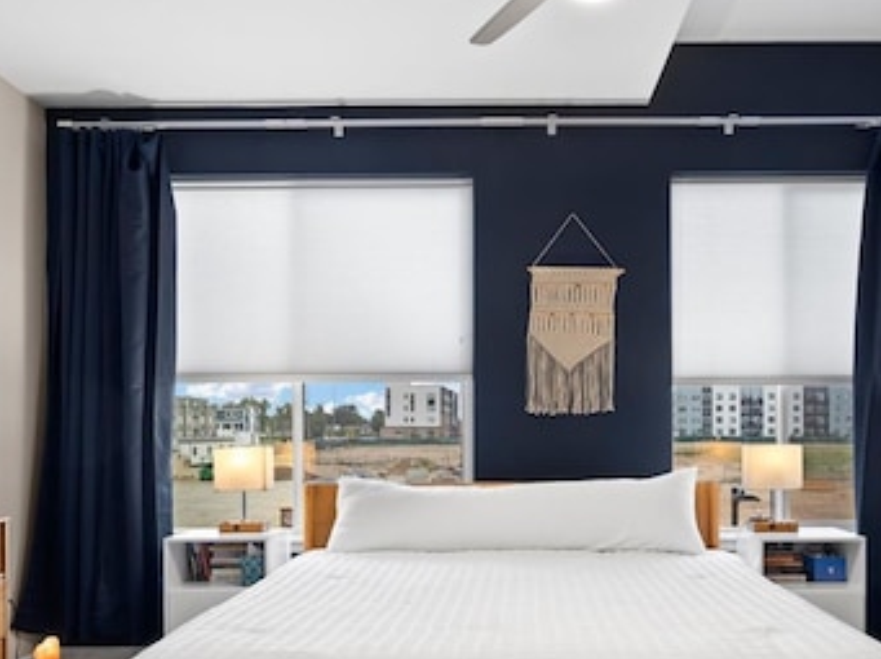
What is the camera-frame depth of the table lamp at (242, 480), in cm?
400.8
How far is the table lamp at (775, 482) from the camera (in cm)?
393.9
